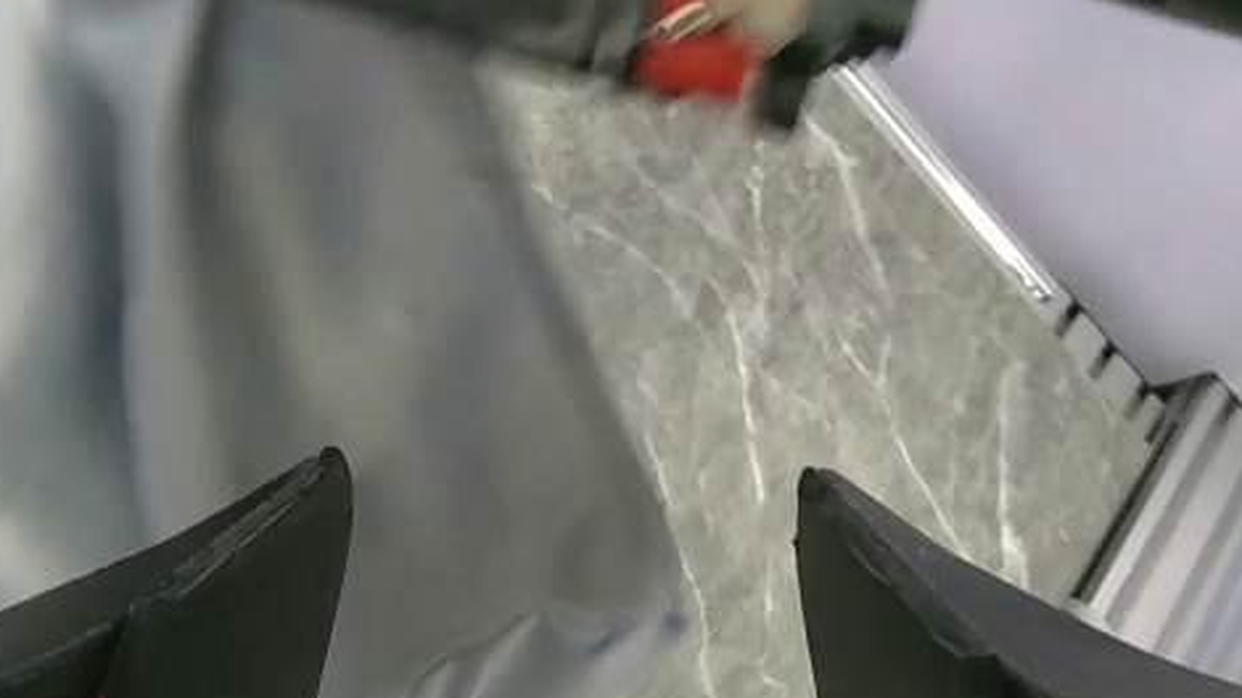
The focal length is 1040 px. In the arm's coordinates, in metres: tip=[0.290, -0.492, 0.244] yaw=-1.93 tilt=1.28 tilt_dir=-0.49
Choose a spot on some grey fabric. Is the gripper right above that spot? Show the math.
Grey fabric: pixel (130, 236)
Going straight down, the gripper lands at: (320, 640)
Gap right in the picture ≈ -0.080 m
Gap up in the picture ≈ 0.127 m
Picture right, in the arm's axes = (cos(yaw), sin(yaw)) = (cos(-1.93), sin(-1.93)) = (-0.352, -0.936)
Picture up, in the arm's axes = (-sin(yaw), cos(yaw)) = (0.936, -0.352)
Move = gap right * picture right + gap up * picture up = -0.080 * (-0.352, -0.936) + 0.127 * (0.936, -0.352) = (0.147, 0.030) m
Target = tip + move = (0.290, -0.492) + (0.147, 0.030) = (0.437, -0.462) m
Length of the move = sqrt(0.147^2 + 0.030^2) = 0.150 m
Lined up (within 0.02 m)? 0.150 >= 0.02, so no
